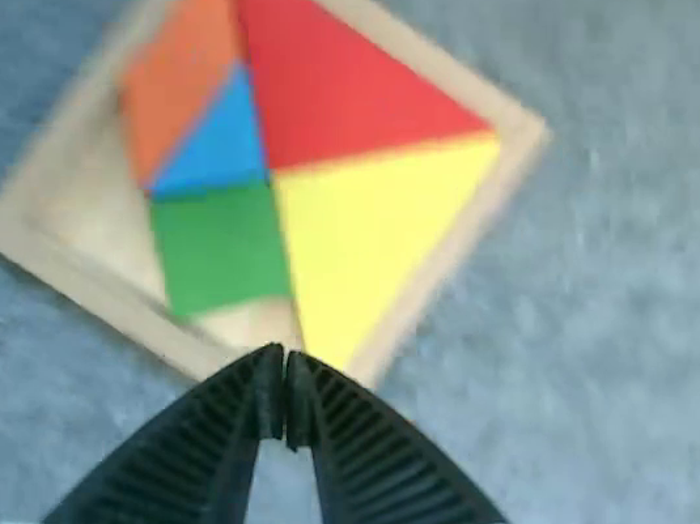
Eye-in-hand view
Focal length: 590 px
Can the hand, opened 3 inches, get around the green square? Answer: Yes
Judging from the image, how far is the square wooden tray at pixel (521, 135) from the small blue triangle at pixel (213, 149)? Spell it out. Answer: Four inches
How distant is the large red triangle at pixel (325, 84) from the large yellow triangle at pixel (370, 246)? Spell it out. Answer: Two inches
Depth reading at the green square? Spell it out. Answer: Seven inches
